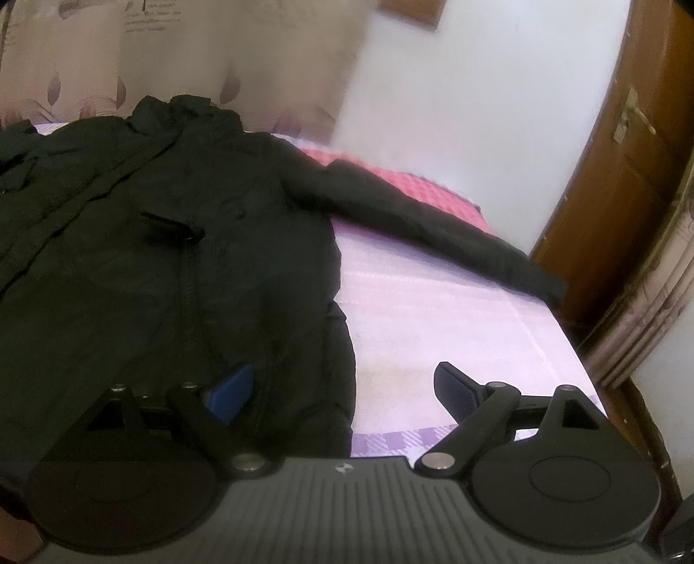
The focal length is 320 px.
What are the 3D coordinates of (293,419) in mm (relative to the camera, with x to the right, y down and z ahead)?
(-23, 57, 136)

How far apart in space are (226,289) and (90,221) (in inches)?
6.47

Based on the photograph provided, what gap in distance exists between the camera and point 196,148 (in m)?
0.397

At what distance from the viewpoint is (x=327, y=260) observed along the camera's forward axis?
26.8cm

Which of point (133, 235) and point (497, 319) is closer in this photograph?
point (133, 235)

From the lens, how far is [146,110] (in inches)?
16.78

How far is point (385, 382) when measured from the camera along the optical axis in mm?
216

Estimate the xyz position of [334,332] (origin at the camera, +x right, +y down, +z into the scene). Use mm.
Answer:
(-7, 23, 184)

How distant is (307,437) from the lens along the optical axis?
13.1 centimetres

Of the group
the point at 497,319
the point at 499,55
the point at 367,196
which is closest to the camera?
the point at 497,319

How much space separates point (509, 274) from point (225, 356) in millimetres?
353

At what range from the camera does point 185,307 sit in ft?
0.611

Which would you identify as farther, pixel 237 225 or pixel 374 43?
pixel 374 43

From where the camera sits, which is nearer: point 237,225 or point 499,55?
point 237,225

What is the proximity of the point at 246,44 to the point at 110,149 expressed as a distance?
0.306 m

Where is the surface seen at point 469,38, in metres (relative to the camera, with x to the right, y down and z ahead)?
(0.247, -0.508, 0.465)

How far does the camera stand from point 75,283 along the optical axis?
0.546 feet

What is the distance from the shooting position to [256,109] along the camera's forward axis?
21.12 inches

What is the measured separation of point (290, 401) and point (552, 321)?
361mm

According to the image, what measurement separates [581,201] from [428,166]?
471mm

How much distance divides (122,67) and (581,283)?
55.88 inches

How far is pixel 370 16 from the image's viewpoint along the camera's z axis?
43.2cm

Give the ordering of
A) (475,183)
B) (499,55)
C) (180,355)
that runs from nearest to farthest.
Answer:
(180,355) < (499,55) < (475,183)
